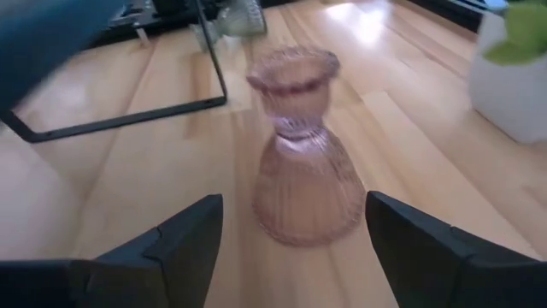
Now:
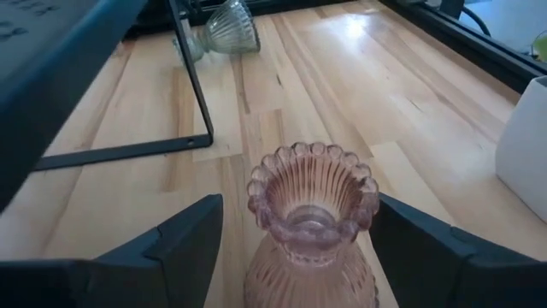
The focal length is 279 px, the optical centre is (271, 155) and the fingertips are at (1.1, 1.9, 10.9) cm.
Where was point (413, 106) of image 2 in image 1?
[402, 64]
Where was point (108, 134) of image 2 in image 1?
[139, 104]
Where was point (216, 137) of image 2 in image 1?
[230, 98]
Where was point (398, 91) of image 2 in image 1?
[390, 54]
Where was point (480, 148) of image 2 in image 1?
[461, 90]
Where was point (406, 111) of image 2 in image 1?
[395, 68]
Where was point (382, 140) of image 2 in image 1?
[372, 90]
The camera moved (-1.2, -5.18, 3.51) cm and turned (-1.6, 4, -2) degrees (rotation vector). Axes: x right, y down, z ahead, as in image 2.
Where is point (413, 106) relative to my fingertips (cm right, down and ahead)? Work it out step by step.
In image 1: (402, 64)
Lens distortion: small
With the camera's turn undone = (402, 64) rotated by (1.6, -4, 2) degrees = (383, 62)
Shift in y = 62 - 106 = -44 px
Pixels from centre = 62 - 155 = -93 px
Depth = (focal length × move down - pixels from centre × move ahead) / shift = (279 × (-5.18) - (-93) × 3.51) / (-44) = (-1445.22 - (-326.43)) / (-44) = -1118.79 / (-44) = 25.4 cm
Right of the camera ≈ 13.0 cm
Down from the camera ≈ -4.6 cm
Offset = (right, down, depth) - fingertips = (13.0, -4.6, 25.4) - (1.1, 1.9, 10.9) = (11.9, -6.5, 14.5) cm
Between the fingers? no
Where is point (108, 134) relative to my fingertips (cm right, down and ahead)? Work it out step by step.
In image 1: (139, 104)
Lens distortion: small
With the camera's turn undone = (139, 104) rotated by (1.6, -4, 2) degrees = (116, 89)
Shift in y = 89 - 134 = -45 px
Pixels from centre = 89 - 155 = -66 px
Depth = (focal length × move down - pixels from centre × move ahead) / shift = (279 × (-5.18) - (-66) × 3.51) / (-45) = (-1445.22 - (-231.66)) / (-45) = -1213.56 / (-45) = 27.0 cm
Right of the camera ≈ -15.9 cm
Down from the camera ≈ -2.1 cm
Offset = (right, down, depth) - fingertips = (-15.9, -2.1, 27.0) - (1.1, 1.9, 10.9) = (-17.0, -4.0, 16.1) cm
Between the fingers? no
